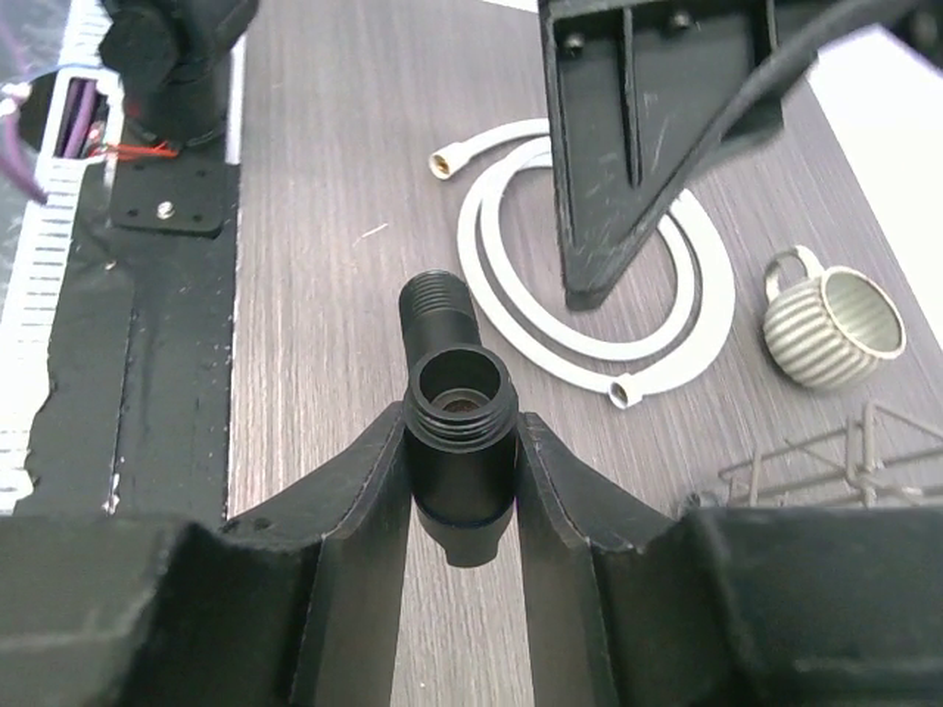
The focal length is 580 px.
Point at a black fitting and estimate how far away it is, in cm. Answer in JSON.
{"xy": [436, 301], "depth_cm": 14.8}
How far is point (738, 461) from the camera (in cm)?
46.6
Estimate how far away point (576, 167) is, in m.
0.176
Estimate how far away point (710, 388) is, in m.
0.488
